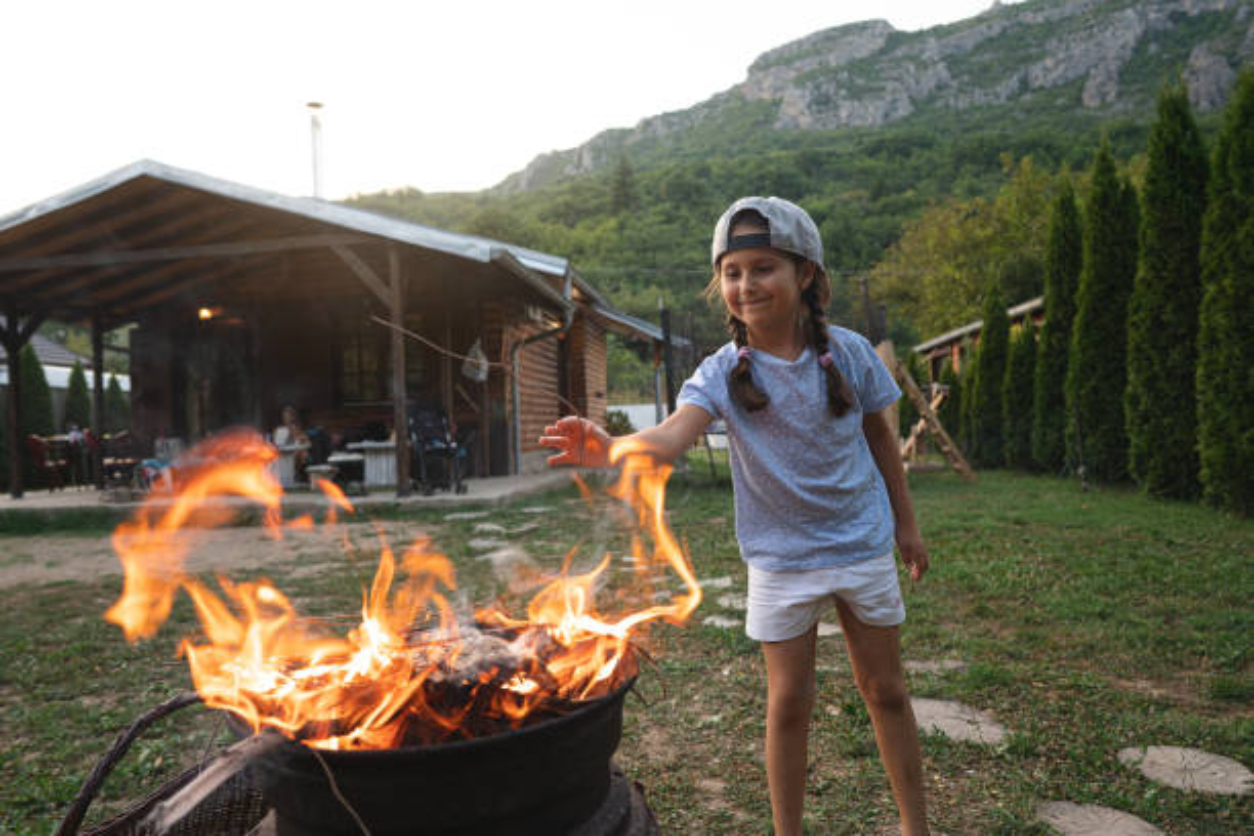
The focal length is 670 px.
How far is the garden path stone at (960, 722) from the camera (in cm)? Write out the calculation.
Edge pixels: (913, 711), (1008, 734)
Actual size ≈ 35.9 cm
Size in the image = sqrt((1008 - 913)^2 + (734 - 711)^2) = 98 px
Distance from the camera = focal length * actual size / size in the image = 670 * 35.9 / 98 = 245.4 cm
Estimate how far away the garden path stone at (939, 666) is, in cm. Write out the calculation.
Edge pixels: (905, 668), (965, 666)
Actual size ≈ 26.8 cm
Size in the image = sqrt((965 - 905)^2 + (668 - 666)^2) = 60 px
Distance from the camera = focal length * actual size / size in the image = 670 * 26.8 / 60 = 299.3 cm
